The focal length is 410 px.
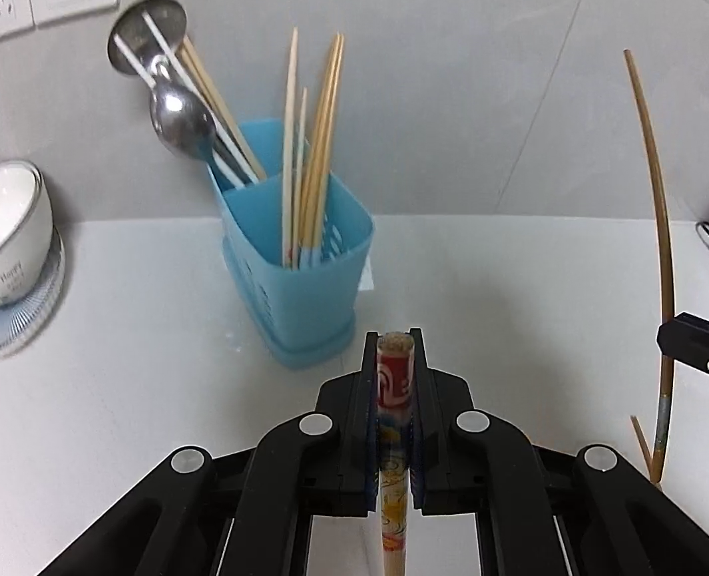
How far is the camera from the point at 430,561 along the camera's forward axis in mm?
250

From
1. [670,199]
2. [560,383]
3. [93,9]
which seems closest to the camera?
[93,9]

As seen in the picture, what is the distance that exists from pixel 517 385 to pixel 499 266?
14.1 centimetres

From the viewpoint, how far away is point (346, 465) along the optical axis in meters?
0.073

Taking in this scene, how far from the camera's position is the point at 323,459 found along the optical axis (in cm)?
7.5

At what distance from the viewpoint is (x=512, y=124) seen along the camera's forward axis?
36.4cm

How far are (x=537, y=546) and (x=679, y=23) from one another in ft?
1.521

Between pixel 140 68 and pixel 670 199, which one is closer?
pixel 140 68

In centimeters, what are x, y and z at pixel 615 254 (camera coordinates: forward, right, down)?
(45.8, 33.8, -3.7)

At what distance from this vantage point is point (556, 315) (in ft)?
1.289

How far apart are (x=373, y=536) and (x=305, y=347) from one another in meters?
0.159

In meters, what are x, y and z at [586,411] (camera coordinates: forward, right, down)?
(0.329, 0.211, 0.121)

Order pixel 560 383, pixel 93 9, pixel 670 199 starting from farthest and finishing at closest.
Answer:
pixel 670 199, pixel 560 383, pixel 93 9

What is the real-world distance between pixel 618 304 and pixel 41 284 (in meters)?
0.628

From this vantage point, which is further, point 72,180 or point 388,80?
point 72,180

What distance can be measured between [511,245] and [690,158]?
0.997 ft

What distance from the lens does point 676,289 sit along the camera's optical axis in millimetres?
432

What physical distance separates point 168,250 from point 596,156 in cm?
48.8

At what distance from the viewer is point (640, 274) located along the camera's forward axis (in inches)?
17.34

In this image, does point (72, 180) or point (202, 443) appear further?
point (72, 180)

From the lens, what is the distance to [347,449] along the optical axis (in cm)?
7.6

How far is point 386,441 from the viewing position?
9.1 cm

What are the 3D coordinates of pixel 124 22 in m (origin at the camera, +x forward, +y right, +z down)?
(0.203, -0.162, -0.172)
